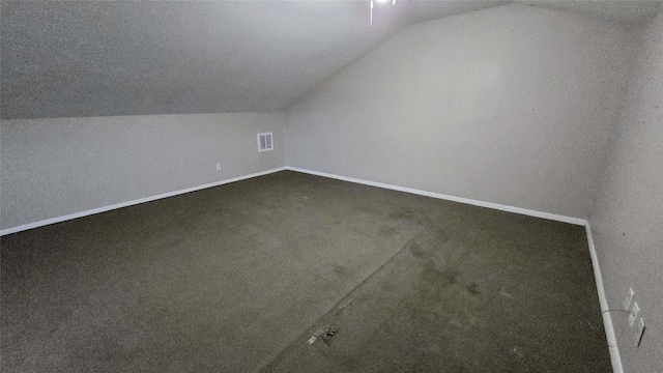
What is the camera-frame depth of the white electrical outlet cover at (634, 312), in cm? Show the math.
Edge pixels: (637, 303), (629, 326)
Actual size across the line of sight ≈ 11.8 cm
Size in pixels = √((637 - 629)² + (326 - 303)²) = 24 px
Focal length ≈ 290 px
Distance from the camera = focal length × actual size / size in pixels = 290 × 11.8 / 24 = 142.6 cm
